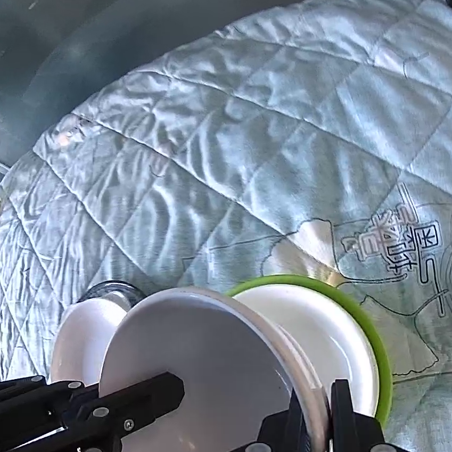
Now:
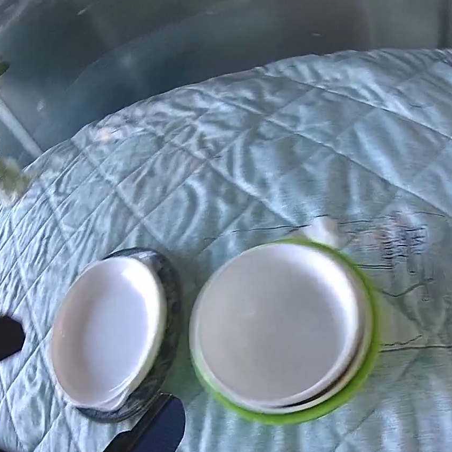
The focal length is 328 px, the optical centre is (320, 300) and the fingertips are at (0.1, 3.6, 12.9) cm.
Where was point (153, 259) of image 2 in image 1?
[129, 296]
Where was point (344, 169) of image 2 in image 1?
[331, 152]
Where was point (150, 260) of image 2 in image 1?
[126, 299]
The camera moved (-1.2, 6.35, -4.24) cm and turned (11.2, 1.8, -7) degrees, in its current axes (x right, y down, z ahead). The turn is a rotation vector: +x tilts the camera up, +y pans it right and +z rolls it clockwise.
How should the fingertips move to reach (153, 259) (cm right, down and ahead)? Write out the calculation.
Same point in image 1: (129, 296)
Lens distortion: noticeable, but triangulation still works here
Corrected for the turn = (129, 296) rotated by (-11.2, -1.8, 7) degrees = (111, 336)
Parallax in y = 336 - 259 = 77 px
Pixels from centre = 336 - 300 = 36 px
Depth = (focal length · move down - pixels from centre · move ahead) / parallax = (328 · 6.35 - 36 · (-4.24)) / 77 = (2082.8 - (-152.64)) / 77 = 2235.44 / 77 = 29.0 cm
Right of the camera ≈ -16.3 cm
Down from the camera ≈ -4.0 cm
Offset = (right, down, depth) - fingertips = (-16.3, -4.0, 29.0) - (0.1, 3.6, 12.9) = (-16.4, -7.6, 16.1) cm
Would closing now pinch that exact spot? no
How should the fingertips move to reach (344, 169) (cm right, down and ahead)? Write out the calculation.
Same point in image 1: (331, 152)
Lens distortion: noticeable, but triangulation still works here
Corrected for the turn = (331, 152) rotated by (-11.2, -1.8, 7) degrees = (333, 225)
Parallax in y = 225 - 169 = 56 px
Pixels from centre = 225 - 300 = -75 px
Depth = (focal length · move down - pixels from centre · move ahead) / parallax = (328 · 6.35 - (-75) · (-4.24)) / 56 = (2082.8 - 318) / 56 = 1764.8 / 56 = 31.5 cm
Right of the camera ≈ 2.5 cm
Down from the camera ≈ -13.3 cm
Offset = (right, down, depth) - fingertips = (2.5, -13.3, 31.5) - (0.1, 3.6, 12.9) = (2.4, -16.9, 18.6) cm
Would closing now pinch that exact spot? no
